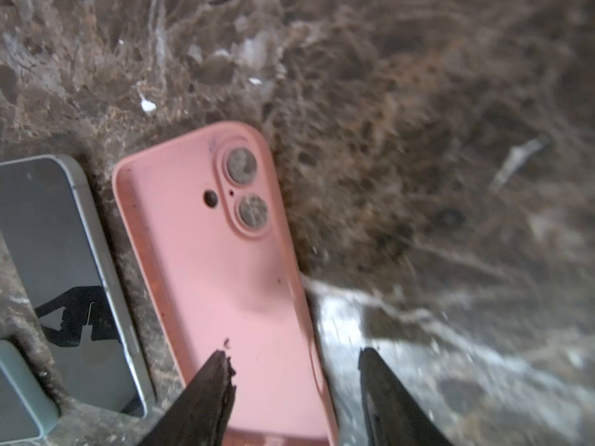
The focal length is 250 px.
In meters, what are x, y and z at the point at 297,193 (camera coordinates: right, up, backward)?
(0.000, 0.011, -0.097)

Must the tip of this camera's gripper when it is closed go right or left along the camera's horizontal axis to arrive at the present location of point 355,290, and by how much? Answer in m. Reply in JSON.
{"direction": "right", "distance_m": 0.025}

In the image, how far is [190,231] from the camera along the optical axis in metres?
0.111

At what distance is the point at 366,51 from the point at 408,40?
0.012 meters

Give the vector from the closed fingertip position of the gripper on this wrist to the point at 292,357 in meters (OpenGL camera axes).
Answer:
(0.000, -0.007, -0.019)

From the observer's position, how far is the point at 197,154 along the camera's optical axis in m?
0.098

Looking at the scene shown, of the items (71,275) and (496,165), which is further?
(71,275)

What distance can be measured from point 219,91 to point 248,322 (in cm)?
9.3

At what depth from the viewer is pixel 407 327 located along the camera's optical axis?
0.099 meters

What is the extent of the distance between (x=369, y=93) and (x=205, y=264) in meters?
0.093

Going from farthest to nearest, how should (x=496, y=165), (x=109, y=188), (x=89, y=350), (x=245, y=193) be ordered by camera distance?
1. (x=89, y=350)
2. (x=109, y=188)
3. (x=245, y=193)
4. (x=496, y=165)

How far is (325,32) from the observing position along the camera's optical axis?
0.265 feet

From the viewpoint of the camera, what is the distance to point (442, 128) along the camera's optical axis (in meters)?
0.079

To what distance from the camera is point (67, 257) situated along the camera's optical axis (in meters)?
0.129

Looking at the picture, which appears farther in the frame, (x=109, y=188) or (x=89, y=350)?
(x=89, y=350)

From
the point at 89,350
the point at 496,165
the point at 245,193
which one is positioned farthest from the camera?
the point at 89,350

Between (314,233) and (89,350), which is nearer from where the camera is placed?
(314,233)

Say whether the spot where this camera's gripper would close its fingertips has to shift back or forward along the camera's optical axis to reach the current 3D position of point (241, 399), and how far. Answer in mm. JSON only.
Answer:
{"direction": "forward", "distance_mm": 35}

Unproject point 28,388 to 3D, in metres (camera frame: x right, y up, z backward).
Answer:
(-0.194, -0.111, -0.178)

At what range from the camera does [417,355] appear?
10.1 cm

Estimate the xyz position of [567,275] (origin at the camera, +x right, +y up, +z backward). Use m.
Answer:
(0.086, -0.016, -0.081)

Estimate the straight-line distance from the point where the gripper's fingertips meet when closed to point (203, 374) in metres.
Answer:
0.032

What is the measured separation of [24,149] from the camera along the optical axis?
0.130 metres

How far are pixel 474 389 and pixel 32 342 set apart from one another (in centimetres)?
27.1

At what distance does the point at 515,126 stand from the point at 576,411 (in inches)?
3.84

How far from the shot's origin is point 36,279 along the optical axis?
0.142 m

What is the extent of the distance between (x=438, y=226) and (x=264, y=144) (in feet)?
0.219
